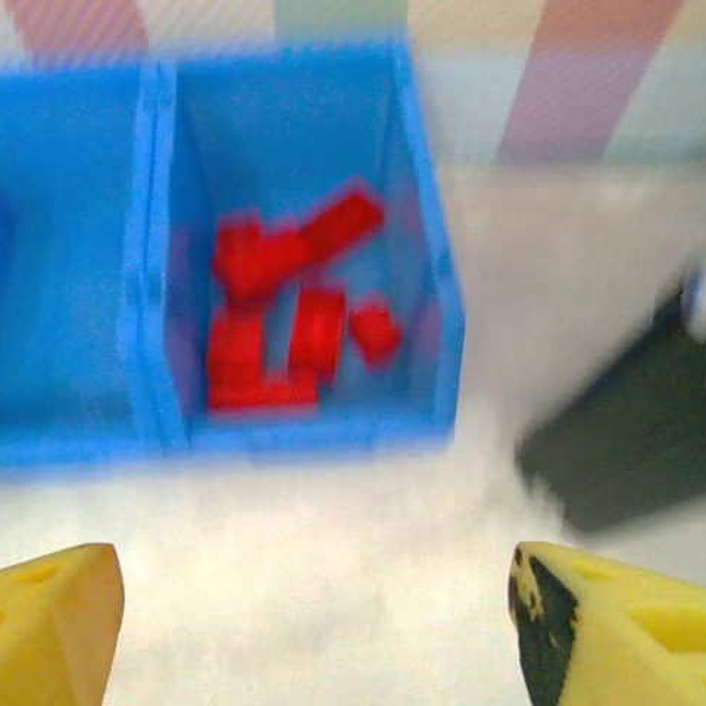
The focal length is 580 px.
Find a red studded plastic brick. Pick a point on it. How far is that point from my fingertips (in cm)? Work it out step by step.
Where the fingertips would meet: pixel (315, 573), depth ~ 9.3 cm
Red studded plastic brick: pixel (353, 216), depth ~ 40.8 cm
Ahead = object depth - fingertip depth = 40.8 - 9.3 = 31.5 cm
Right of the fingertips ~ 3.2 cm
Down from the fingertips ~ -13.3 cm
Total distance = sqrt(ahead**2 + right**2 + down**2) = sqrt(31.5**2 + 3.2**2 + (-13.3)**2) = 34.3 cm
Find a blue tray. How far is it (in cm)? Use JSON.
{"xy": [30, 293], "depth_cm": 40.9}
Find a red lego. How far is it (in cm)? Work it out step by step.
Pixel: (374, 327)
Edges: (362, 305), (390, 360)
Size in pixels = sqrt((390 - 362)**2 + (360 - 305)**2) = 62 px
True size ~ 4.0 cm
Distance from the camera = focal length * true size / size in pixels = 580 * 4.0 / 62 = 37.4 cm
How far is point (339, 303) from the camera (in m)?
0.376
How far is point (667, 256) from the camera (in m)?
0.414
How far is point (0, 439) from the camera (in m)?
0.309
